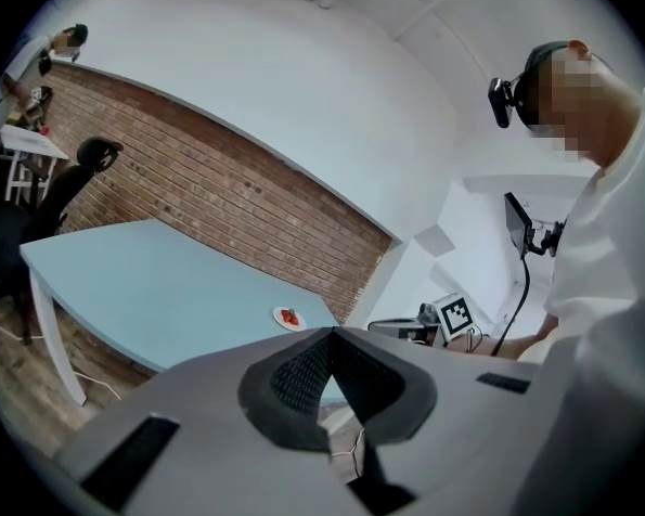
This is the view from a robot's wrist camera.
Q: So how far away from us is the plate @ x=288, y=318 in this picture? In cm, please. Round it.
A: 64 centimetres.
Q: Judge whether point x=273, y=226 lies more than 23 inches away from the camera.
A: Yes.
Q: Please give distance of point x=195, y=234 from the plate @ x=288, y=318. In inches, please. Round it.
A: 29 inches.
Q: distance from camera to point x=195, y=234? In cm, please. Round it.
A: 83 centimetres.
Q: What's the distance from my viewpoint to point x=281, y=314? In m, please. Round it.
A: 0.65 metres.
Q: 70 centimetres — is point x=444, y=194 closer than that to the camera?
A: No.
